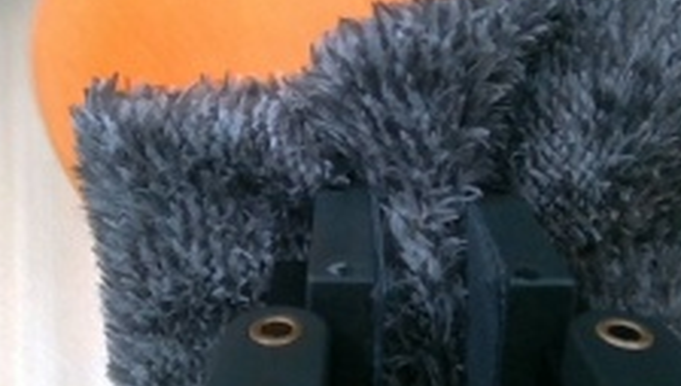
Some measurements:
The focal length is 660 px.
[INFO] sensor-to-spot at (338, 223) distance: 3.3 in
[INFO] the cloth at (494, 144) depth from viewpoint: 3.7 in
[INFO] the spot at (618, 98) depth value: 3.5 in
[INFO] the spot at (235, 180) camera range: 3.7 in
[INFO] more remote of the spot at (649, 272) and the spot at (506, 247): The spot at (649, 272)
